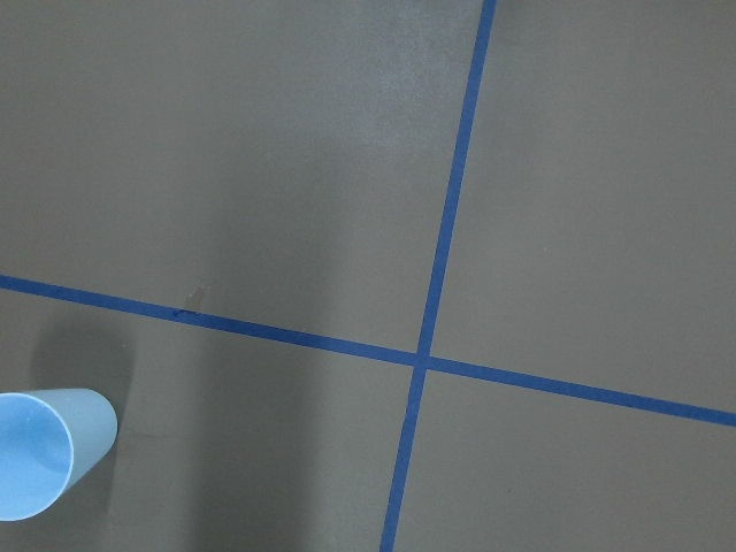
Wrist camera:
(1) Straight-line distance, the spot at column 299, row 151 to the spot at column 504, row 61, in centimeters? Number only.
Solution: 17.8
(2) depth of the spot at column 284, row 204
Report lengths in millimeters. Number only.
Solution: 413
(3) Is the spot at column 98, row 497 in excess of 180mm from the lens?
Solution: yes
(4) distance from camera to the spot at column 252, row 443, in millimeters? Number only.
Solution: 403
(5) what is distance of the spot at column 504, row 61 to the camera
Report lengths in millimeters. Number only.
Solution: 421
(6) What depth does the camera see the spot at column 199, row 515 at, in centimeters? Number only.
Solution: 40.0
